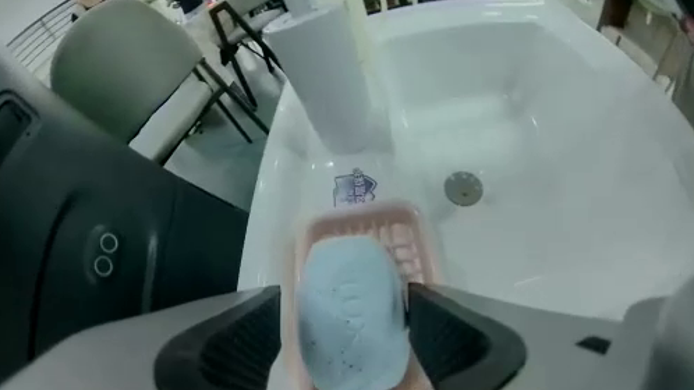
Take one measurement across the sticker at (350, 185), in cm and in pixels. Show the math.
Physical size ≈ 3.4 cm
Endpoints: (335, 187), (377, 184)
Apparent size = sqrt((377 - 335)^2 + (187 - 184)^2) = 42 px
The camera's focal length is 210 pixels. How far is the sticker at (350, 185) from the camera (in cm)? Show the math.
Depth = focal length * physical size / apparent size = 210 * 3.4 / 42 = 17.0 cm
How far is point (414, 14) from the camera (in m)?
0.274
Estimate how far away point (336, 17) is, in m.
0.104
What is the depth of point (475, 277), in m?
0.233
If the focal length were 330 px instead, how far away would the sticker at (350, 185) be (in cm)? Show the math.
Depth = focal length * physical size / apparent size = 330 * 3.4 / 42 = 26.7 cm
